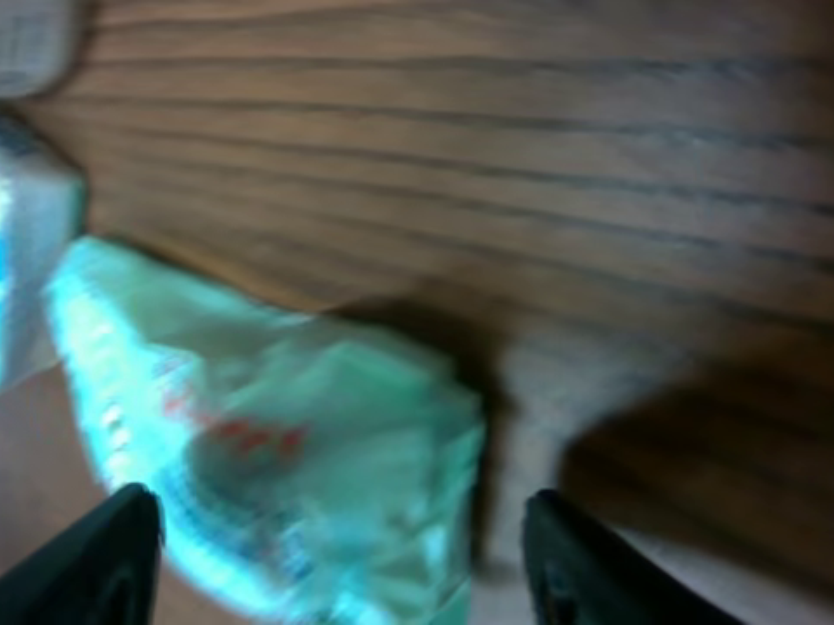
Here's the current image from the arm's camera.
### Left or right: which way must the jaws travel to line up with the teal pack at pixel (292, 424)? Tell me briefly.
Left, judging by the image.

